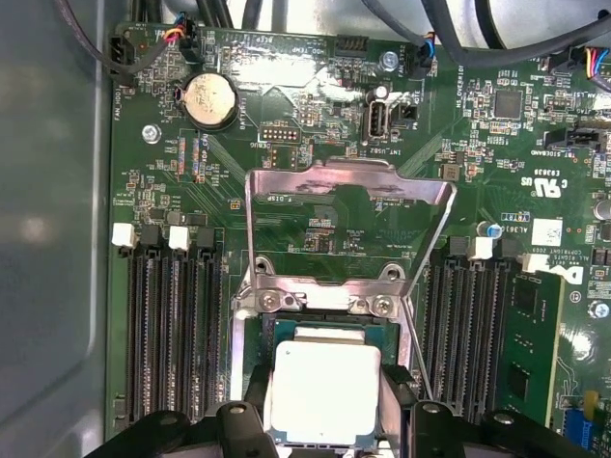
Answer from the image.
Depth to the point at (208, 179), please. 158 mm
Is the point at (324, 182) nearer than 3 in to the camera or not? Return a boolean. false
